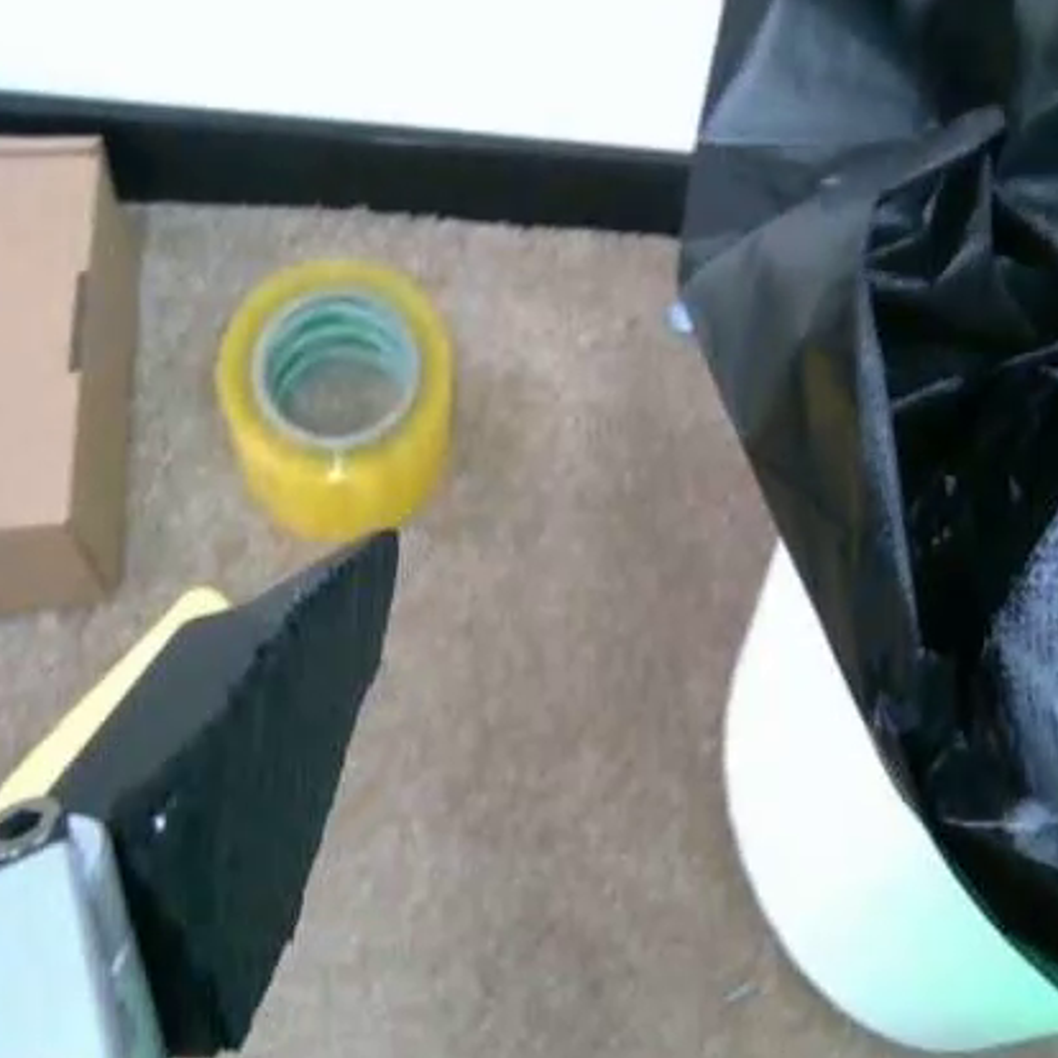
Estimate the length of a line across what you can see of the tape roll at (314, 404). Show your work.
Actual span ≈ 11.7 cm
Opposite edges: (232, 428), (453, 365)
Span in the image = √((453 − 232)² + (428 − 365)²) = 230 px
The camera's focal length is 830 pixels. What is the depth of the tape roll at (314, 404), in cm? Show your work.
Depth = focal length × actual span ÷ span in the image = 830 × 11.7 ÷ 230 = 42.2 cm
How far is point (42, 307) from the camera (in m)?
0.405
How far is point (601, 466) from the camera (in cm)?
50.8
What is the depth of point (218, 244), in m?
0.514
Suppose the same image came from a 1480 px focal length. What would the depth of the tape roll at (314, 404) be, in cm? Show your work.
Depth = focal length × actual span ÷ span in the image = 1480 × 11.7 ÷ 230 = 75.3 cm
